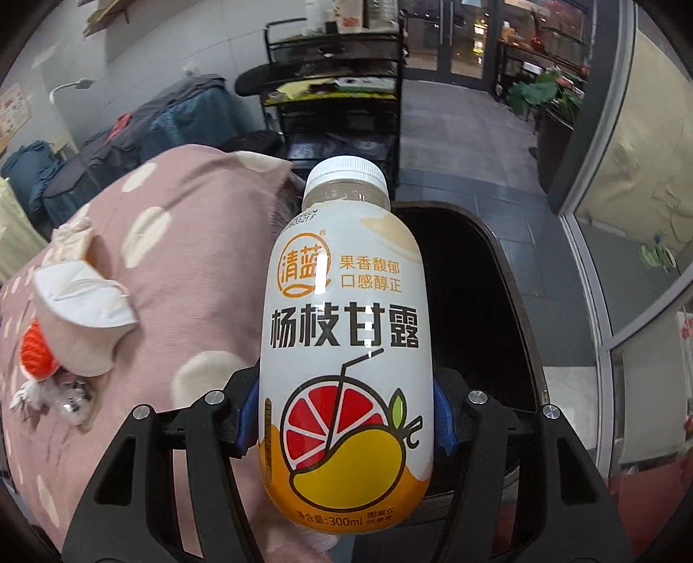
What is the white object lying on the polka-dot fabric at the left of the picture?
It is a white face mask.
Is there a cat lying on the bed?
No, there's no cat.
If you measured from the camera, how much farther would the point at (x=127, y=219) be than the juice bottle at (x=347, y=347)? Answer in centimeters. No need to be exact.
18 cm.
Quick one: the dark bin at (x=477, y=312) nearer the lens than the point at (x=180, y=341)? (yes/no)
No.
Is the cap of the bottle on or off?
The bottle's white cap is on.
